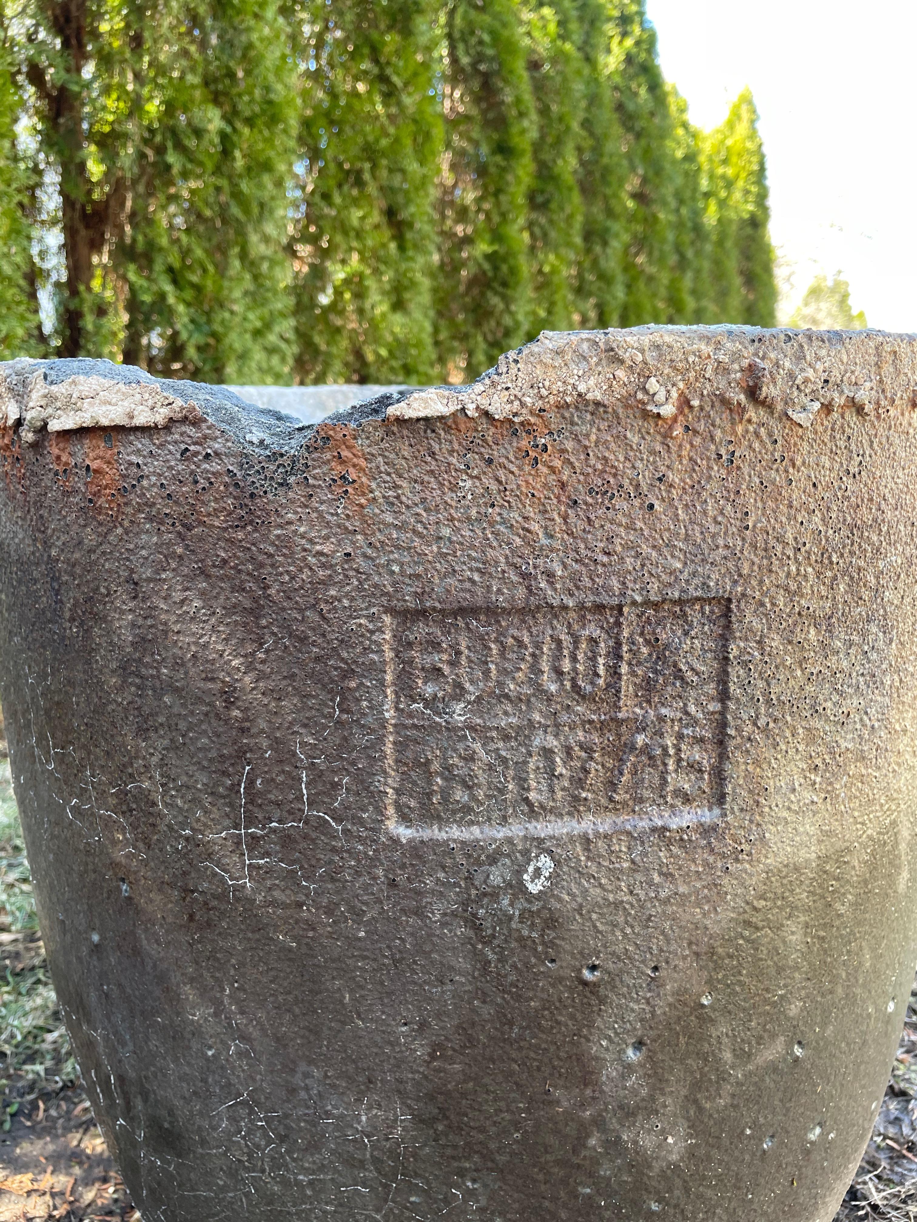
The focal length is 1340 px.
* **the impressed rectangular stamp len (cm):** 14.0
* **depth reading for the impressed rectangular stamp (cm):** 55.3
